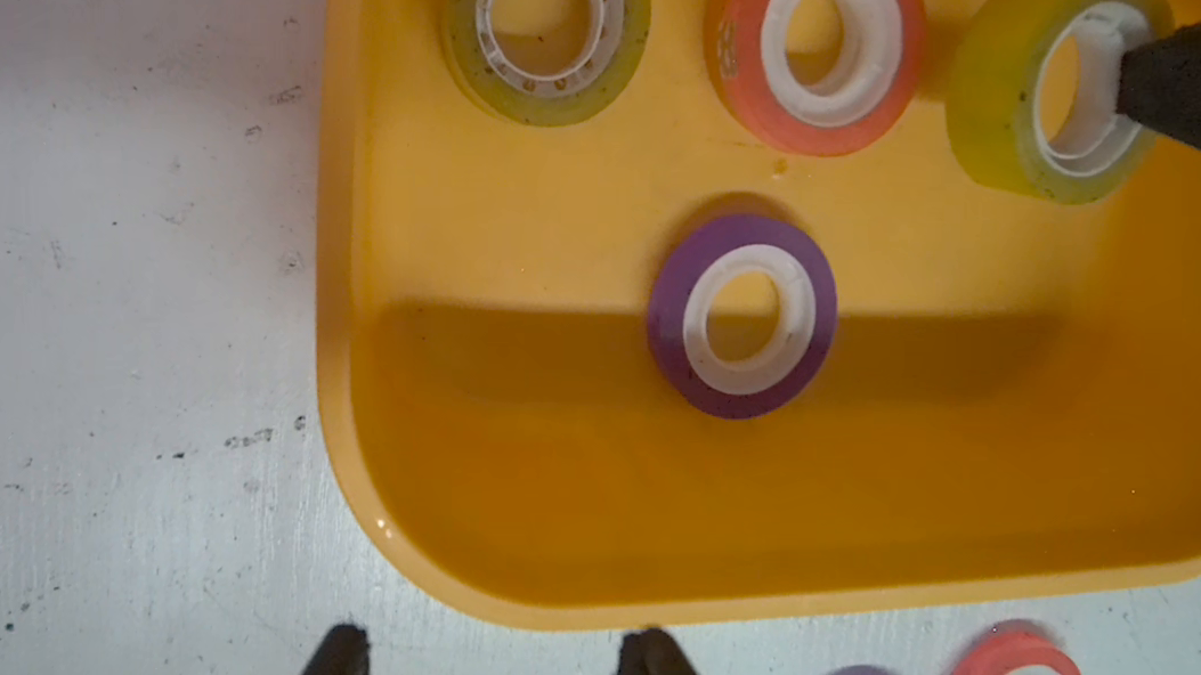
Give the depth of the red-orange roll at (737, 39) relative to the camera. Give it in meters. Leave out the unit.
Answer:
0.193
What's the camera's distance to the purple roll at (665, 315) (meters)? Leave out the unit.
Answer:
0.208
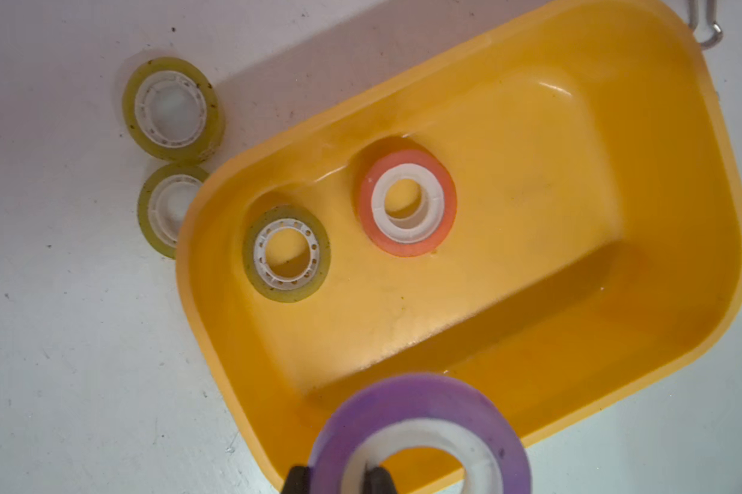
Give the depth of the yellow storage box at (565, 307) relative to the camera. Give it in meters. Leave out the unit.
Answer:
0.246
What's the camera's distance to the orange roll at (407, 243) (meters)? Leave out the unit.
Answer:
0.218
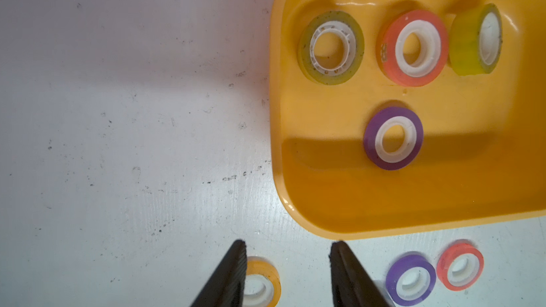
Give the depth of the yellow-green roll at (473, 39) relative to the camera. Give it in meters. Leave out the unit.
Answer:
0.172
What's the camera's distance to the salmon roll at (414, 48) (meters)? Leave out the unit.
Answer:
0.185
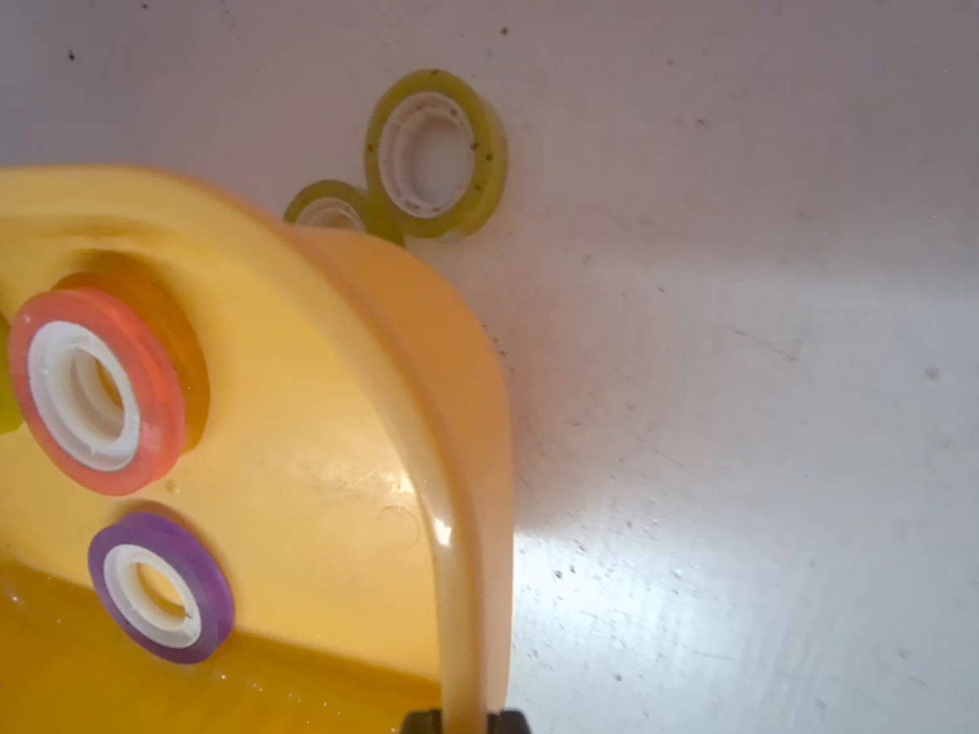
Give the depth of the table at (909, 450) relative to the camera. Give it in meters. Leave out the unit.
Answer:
0.168
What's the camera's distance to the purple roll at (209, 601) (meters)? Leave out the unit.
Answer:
0.185
